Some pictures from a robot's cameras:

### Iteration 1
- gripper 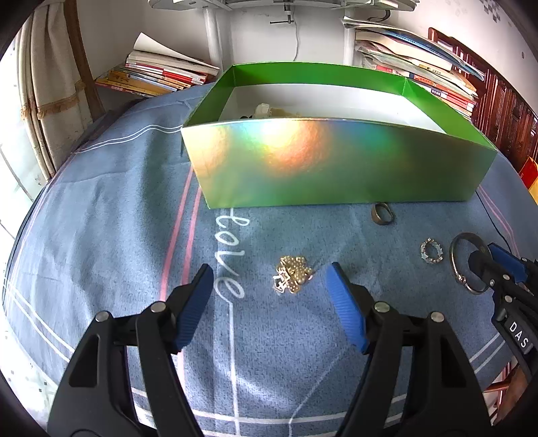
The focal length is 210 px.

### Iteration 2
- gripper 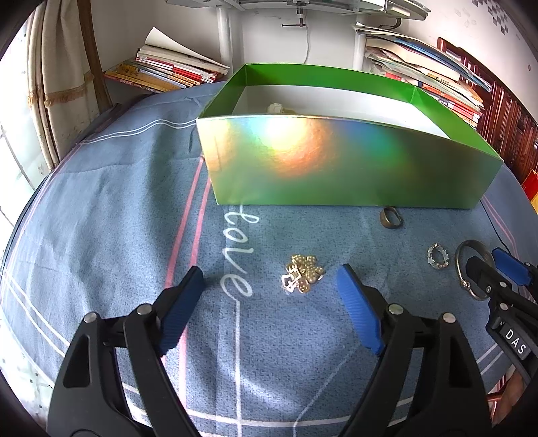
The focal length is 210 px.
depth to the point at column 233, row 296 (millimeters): 114
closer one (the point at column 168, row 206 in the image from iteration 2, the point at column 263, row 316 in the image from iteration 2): point at column 263, row 316 in the image from iteration 2
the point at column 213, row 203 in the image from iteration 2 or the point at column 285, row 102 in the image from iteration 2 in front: point at column 213, row 203 in the image from iteration 2
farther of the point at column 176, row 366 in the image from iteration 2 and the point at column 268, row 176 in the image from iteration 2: point at column 268, row 176 in the image from iteration 2
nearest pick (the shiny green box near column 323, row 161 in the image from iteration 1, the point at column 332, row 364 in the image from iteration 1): point at column 332, row 364 in the image from iteration 1
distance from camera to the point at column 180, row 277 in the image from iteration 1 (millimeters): 125
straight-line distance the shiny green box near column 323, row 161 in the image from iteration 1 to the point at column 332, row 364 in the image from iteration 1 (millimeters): 121
